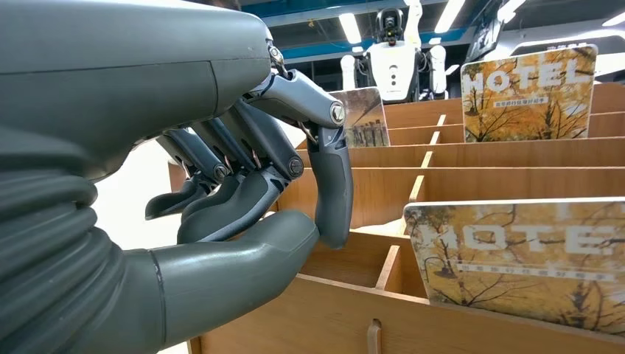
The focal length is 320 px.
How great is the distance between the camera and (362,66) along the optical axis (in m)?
2.10
